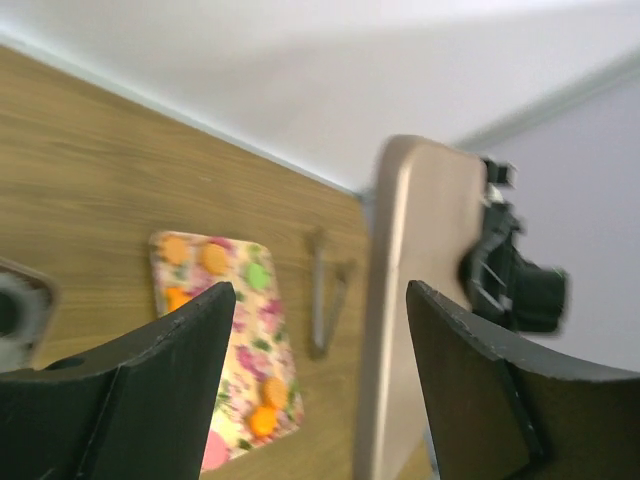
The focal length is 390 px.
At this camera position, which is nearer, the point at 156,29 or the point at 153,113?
the point at 156,29

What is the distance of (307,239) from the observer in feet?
2.675

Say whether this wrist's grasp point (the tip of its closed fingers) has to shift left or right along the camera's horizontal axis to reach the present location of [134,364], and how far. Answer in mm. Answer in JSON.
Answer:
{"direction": "left", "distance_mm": 34}

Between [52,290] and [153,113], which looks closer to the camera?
[52,290]

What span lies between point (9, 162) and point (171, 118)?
26.0cm

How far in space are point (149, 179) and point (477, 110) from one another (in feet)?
2.316

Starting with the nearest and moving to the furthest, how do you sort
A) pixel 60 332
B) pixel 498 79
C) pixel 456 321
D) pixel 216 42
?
pixel 456 321, pixel 60 332, pixel 216 42, pixel 498 79

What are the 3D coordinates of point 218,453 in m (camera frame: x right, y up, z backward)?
(-0.124, -0.248, -0.457)

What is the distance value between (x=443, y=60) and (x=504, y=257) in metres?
0.481

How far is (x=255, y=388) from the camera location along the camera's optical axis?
55.6 cm

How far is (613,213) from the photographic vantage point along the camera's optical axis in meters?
0.813

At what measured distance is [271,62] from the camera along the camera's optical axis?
1.974 ft

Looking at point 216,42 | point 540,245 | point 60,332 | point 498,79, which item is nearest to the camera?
point 60,332

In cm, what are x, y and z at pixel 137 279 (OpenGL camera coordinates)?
(-22.8, -4.5, -47.6)

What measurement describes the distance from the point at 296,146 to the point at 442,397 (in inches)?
30.39

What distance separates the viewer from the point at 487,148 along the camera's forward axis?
38.35 inches

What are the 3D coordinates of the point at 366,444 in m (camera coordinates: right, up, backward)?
(0.020, -0.094, -0.181)

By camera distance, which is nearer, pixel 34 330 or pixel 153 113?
pixel 34 330

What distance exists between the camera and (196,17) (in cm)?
50.1

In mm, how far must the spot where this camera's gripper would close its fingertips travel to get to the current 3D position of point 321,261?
678

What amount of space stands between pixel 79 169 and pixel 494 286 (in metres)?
0.478

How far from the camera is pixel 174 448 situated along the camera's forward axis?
93mm

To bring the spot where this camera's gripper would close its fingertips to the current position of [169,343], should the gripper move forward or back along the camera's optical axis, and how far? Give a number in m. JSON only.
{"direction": "back", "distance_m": 0.060}

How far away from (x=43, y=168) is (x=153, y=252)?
5.97 inches

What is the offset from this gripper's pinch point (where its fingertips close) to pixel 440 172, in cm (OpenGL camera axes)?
(6.5, 5.5, -6.0)

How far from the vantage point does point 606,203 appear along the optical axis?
2.696 ft

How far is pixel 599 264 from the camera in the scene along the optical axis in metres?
0.817
